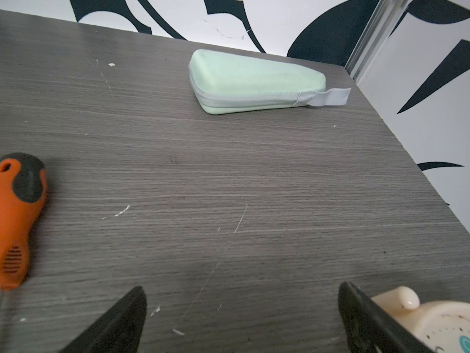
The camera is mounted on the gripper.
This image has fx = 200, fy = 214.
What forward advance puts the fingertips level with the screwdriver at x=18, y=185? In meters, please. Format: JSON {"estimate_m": 0.049}
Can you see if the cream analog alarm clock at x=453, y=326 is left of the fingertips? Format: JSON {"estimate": false}
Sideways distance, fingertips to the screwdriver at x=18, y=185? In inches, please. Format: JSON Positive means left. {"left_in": 5.6}
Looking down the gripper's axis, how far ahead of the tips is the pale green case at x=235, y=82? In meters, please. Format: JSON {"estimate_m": 0.170}
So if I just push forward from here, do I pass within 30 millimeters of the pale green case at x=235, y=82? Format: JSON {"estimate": false}
